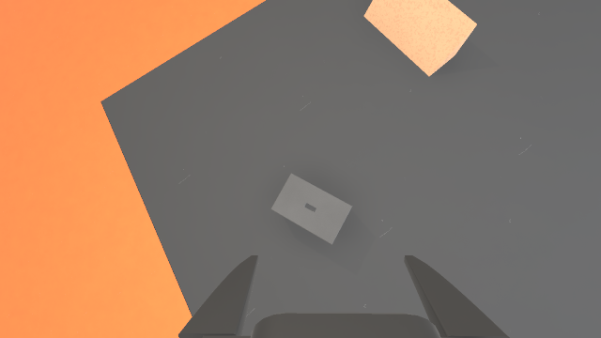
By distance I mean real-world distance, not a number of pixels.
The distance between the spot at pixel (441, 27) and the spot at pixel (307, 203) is 23 centimeters.
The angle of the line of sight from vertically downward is 13 degrees.
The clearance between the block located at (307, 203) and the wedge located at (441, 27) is 18 centimeters.
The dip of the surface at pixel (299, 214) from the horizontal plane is 0 degrees.
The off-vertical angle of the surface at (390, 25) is 37 degrees.
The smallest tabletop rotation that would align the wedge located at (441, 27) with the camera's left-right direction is 51 degrees.
